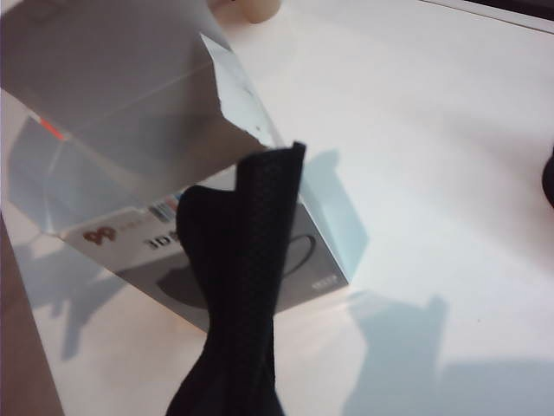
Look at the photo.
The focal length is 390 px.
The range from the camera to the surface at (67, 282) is 0.42 metres.
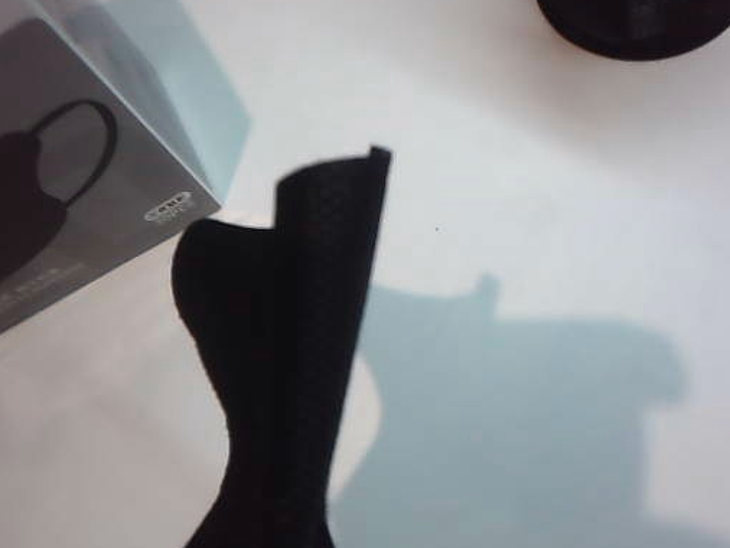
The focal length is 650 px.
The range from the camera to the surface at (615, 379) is 0.22 metres.
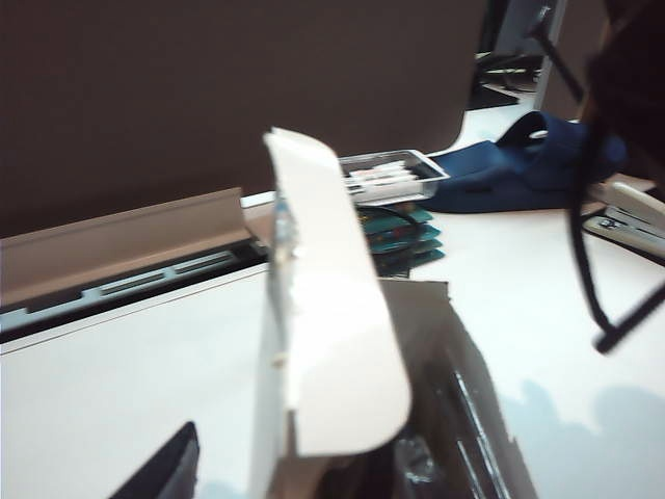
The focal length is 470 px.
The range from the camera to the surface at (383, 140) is 0.73 metres.
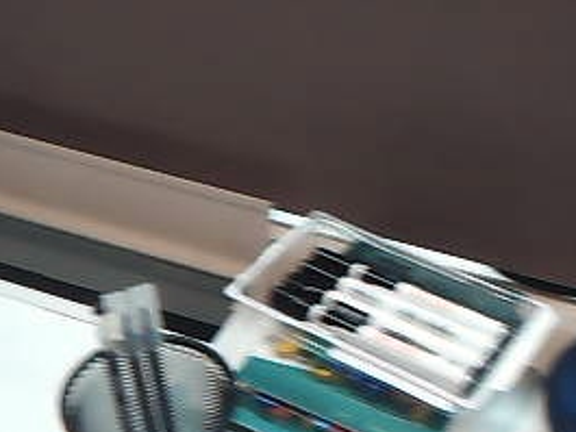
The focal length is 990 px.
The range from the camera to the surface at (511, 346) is 0.55 metres.
